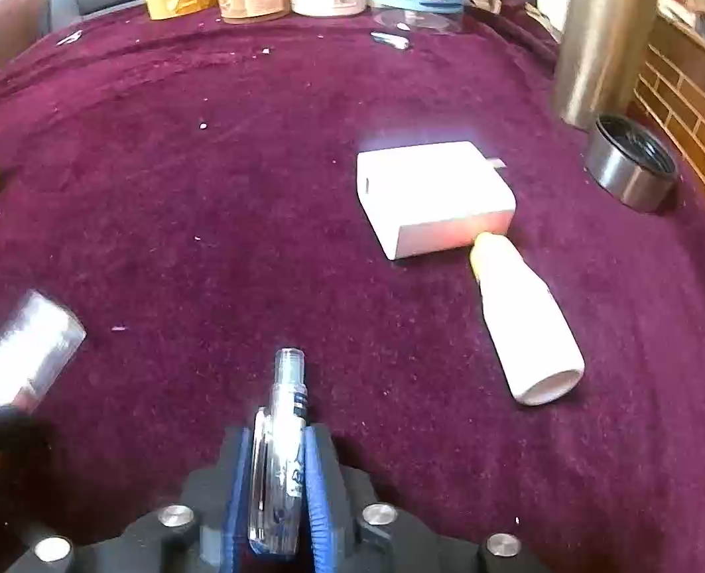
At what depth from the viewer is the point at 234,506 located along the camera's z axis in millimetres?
75

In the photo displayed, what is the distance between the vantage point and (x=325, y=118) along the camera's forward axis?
0.781ft

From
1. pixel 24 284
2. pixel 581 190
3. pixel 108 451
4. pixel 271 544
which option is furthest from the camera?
pixel 581 190

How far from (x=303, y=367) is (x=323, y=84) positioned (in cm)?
21.8

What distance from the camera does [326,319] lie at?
151mm

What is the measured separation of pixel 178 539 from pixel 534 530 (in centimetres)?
10.8

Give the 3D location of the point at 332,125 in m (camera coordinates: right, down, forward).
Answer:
(-0.009, -0.096, 0.232)

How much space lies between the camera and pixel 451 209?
15.4 centimetres

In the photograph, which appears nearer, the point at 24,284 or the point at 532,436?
the point at 532,436

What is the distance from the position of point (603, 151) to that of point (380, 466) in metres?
0.22

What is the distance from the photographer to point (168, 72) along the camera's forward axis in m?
0.30

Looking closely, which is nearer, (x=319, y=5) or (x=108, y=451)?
(x=108, y=451)

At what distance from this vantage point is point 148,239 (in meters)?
0.17

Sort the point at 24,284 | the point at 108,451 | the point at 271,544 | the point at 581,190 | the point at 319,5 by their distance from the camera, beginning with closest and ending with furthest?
the point at 271,544, the point at 108,451, the point at 24,284, the point at 581,190, the point at 319,5

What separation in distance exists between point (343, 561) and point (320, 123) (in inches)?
8.94

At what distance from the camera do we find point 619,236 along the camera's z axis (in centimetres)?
19.1

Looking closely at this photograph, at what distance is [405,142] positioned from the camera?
0.736 ft

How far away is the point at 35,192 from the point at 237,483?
9.45 inches

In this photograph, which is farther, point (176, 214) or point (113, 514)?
point (176, 214)

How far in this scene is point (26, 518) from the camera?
0.305 feet

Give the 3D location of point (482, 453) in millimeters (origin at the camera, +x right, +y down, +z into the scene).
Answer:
(45, 53, 122)

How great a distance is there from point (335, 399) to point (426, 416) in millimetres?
31

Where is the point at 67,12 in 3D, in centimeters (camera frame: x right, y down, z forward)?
(-100.6, -112.6, 103.3)
